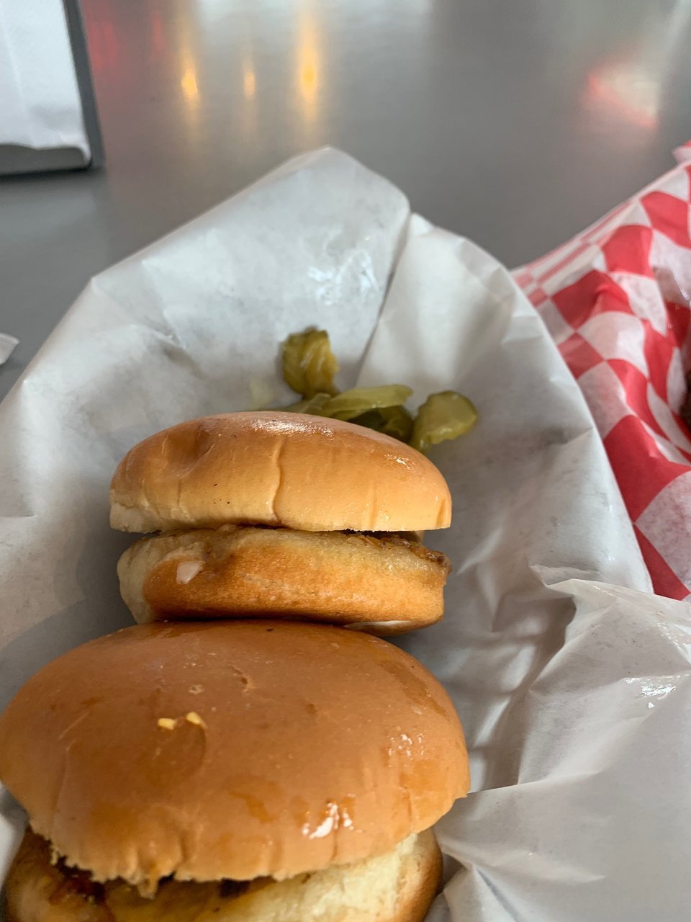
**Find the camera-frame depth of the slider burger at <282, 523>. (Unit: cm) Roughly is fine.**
The depth is 23 cm.

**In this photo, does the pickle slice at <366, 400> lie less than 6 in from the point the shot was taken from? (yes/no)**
No.

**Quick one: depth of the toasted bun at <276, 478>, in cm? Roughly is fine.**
It's about 23 cm away.

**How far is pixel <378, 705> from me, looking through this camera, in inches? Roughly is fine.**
The depth is 8 in.

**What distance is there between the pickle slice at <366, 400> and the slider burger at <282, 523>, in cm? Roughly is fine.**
8 cm or so.

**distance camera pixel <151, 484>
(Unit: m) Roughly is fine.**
I'd say 0.24 m.

